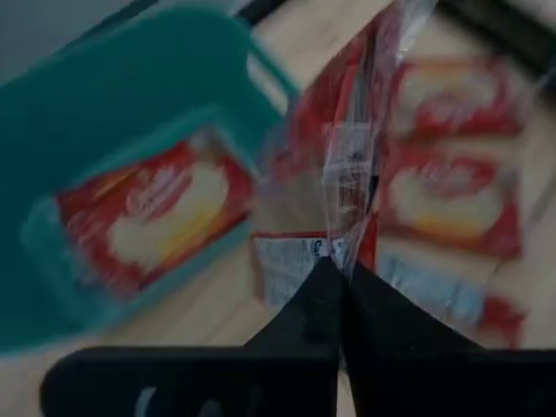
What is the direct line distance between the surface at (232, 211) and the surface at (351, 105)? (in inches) 9.6 in.
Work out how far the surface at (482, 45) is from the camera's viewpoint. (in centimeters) 46.9 cm.
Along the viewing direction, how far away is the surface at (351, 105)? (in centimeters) 10.6 cm.
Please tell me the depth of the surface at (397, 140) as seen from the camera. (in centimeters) 40.3 cm.
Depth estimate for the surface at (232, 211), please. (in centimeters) 34.0 cm.
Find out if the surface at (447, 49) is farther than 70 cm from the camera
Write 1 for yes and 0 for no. 0
